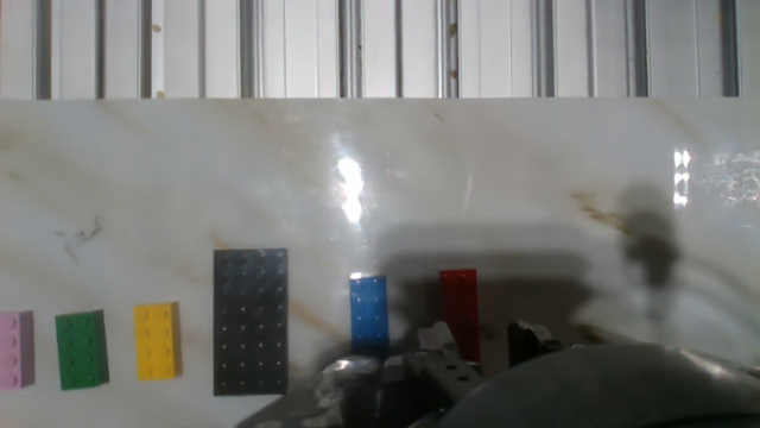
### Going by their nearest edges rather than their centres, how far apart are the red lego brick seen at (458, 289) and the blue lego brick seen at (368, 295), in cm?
Around 2.4 cm

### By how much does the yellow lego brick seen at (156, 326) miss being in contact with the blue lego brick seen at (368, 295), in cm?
Around 7.4 cm

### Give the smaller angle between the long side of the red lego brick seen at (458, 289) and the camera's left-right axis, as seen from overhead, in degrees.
Around 86°

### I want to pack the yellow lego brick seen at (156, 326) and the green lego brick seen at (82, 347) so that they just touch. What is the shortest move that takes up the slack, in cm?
Around 1.4 cm

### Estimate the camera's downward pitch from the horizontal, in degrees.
Around 86°

